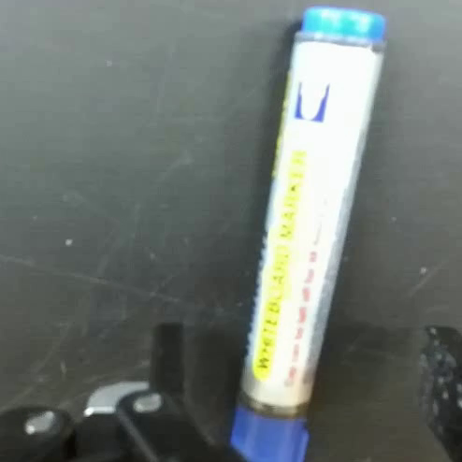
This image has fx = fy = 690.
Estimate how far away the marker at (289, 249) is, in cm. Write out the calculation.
Real span ≈ 1.7 cm
Edges: (262, 244), (340, 260)
Span in the image = √((340 − 262)² + (260 − 244)²) = 80 px
Distance from the camera = focal length × real span ÷ span in the image = 690 × 1.7 ÷ 80 = 14.7 cm
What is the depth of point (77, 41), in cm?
15.5
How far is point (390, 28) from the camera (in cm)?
15.5
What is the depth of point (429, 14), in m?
0.15
